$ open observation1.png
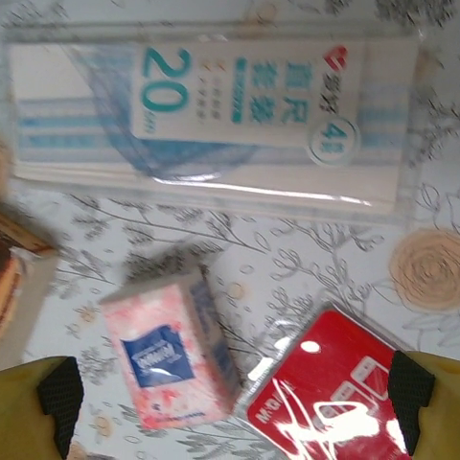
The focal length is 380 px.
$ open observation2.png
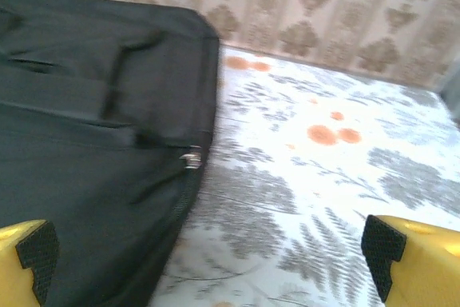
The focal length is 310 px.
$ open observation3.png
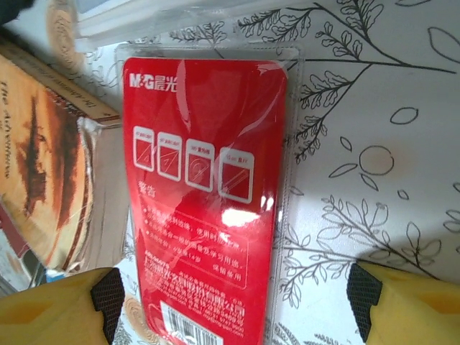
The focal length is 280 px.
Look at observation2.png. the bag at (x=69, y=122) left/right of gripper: left
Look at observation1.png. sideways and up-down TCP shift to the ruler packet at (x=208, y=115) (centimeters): left: 1 / up: 4
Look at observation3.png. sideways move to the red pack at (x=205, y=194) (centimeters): left: 1
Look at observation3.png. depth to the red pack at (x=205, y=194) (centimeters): 11
